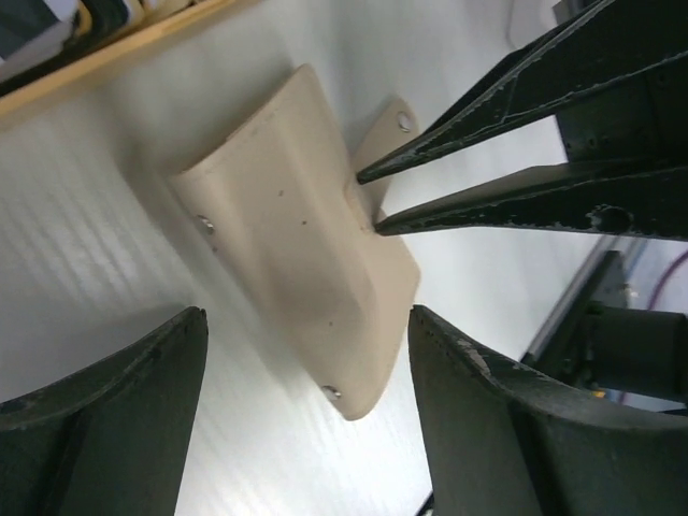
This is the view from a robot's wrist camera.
the spot at <252, 340> distance to camera (centimeters) ... 16
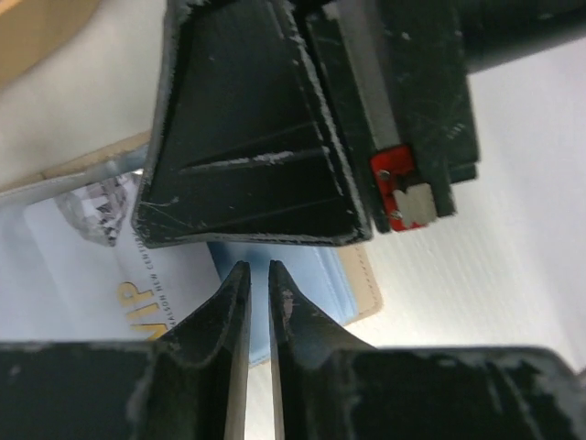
the spot at <445, 197> distance to camera (centimeters) ... 7
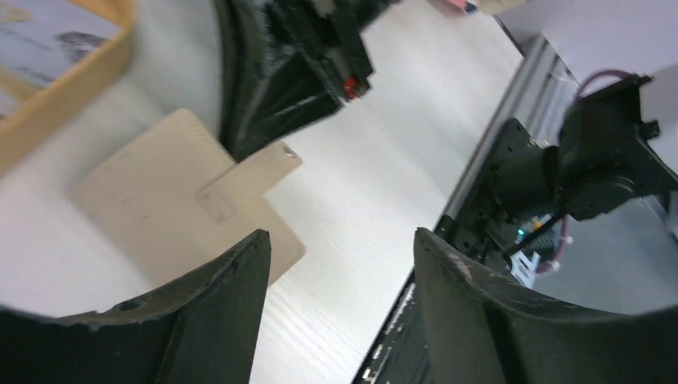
the spot at <327, 144> distance to camera (centimeters) ... 28
